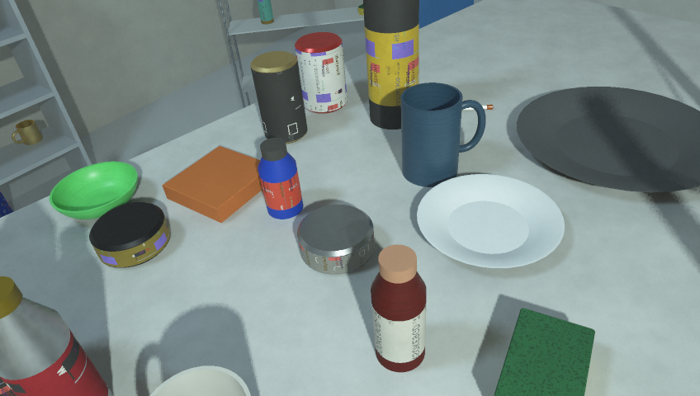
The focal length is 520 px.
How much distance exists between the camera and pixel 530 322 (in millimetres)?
458

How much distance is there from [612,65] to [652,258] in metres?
0.476

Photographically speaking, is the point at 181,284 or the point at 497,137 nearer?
the point at 181,284

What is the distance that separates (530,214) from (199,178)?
1.374 ft

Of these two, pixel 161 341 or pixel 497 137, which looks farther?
pixel 497 137

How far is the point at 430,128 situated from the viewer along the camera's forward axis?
0.615 meters

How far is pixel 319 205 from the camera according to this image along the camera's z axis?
659mm

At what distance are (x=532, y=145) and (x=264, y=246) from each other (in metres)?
0.378

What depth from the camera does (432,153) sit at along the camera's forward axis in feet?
2.090

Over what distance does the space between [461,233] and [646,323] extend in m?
0.201

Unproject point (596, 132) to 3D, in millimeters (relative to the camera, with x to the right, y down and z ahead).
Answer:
(348, -93, 732)

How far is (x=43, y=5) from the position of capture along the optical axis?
2.372m

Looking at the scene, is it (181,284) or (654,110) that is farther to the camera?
(654,110)

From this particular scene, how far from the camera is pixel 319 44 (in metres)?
0.784

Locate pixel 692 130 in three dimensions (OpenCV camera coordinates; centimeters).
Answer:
(46.5, -9.1, 70.2)

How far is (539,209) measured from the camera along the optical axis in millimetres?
601

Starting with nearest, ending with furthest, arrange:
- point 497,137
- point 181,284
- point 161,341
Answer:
point 161,341 < point 181,284 < point 497,137

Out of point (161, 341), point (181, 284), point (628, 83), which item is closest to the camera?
point (161, 341)

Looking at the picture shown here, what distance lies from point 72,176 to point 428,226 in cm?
48.1

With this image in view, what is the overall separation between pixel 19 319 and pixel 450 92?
50.8 centimetres

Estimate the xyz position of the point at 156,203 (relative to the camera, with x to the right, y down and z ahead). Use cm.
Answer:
(-25.7, 0.7, 68.8)

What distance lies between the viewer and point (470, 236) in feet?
1.928

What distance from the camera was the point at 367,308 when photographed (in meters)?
0.523
